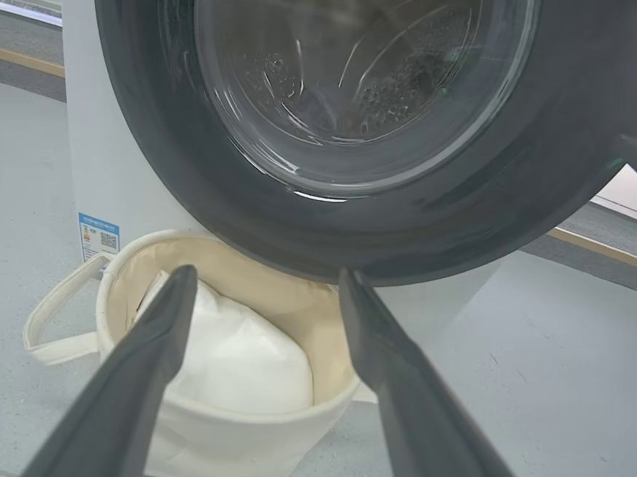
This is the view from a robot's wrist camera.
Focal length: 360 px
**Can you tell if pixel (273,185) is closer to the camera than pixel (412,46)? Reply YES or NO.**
NO

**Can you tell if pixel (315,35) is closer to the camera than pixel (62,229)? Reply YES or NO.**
YES

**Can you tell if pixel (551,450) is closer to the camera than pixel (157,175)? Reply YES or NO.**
NO

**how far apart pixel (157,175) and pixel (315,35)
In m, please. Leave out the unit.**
0.247

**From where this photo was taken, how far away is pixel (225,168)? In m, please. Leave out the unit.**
0.422

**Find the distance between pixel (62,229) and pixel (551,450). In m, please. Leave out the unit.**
1.001

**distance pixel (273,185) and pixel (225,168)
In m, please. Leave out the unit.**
0.061

